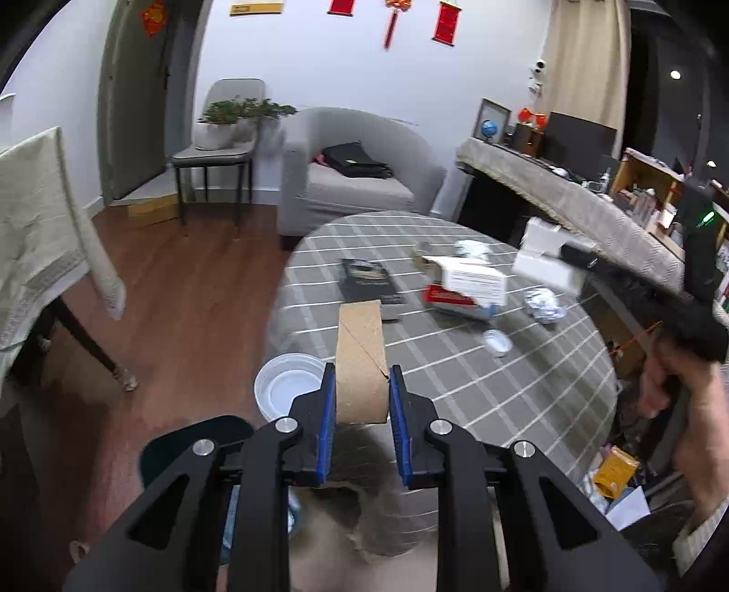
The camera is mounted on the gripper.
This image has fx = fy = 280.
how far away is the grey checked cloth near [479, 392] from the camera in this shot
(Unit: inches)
Roughly 8.8in.
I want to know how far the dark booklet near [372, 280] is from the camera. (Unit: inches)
Roughly 10.9in.
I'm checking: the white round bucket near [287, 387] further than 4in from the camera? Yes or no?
Yes.
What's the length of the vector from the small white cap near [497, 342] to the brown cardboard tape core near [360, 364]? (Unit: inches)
Roughly 8.4in.
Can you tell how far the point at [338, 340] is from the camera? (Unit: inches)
Roughly 5.0in.
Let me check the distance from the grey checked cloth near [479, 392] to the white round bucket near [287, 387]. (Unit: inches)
Roughly 6.8in.
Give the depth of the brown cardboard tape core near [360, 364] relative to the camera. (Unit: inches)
Roughly 4.6in.
